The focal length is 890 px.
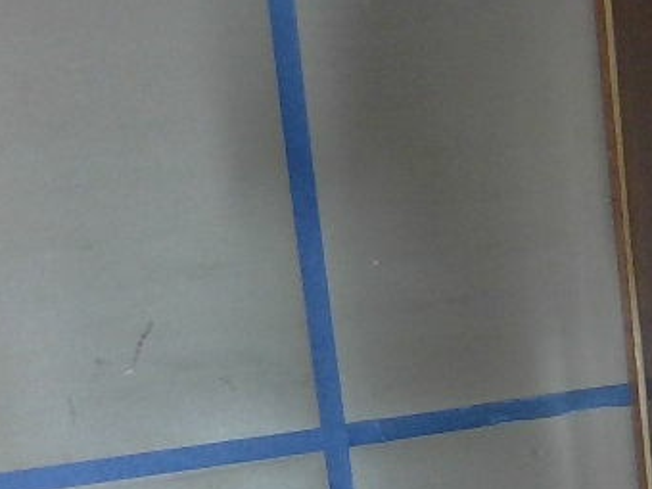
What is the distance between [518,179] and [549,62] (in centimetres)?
4.7

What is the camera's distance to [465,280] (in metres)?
0.355

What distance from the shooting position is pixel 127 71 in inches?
13.28

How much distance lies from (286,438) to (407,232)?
0.316 ft

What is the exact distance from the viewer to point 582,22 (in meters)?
0.343

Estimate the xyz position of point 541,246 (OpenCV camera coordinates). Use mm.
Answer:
(87, 1, 355)

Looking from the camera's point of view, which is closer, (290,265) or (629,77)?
(629,77)

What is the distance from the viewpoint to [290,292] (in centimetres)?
35.2

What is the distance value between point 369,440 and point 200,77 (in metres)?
0.158

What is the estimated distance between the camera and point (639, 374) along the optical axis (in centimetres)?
35.3

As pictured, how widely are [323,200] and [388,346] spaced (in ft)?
0.212

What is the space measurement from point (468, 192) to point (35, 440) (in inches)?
7.71

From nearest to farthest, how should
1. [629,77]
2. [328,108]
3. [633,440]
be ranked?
[629,77]
[328,108]
[633,440]

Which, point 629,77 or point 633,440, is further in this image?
point 633,440

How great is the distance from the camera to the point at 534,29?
34.3 cm

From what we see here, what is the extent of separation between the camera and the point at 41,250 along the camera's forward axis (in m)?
0.345

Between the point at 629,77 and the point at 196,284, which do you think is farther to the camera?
the point at 196,284

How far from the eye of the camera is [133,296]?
349mm

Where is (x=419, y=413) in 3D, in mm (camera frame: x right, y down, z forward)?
(38, 69, 362)

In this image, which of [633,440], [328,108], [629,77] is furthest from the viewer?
[633,440]

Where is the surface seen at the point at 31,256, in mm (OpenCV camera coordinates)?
(-111, 4, 345)

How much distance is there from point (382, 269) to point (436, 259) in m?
0.022

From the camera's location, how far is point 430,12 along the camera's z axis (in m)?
0.340
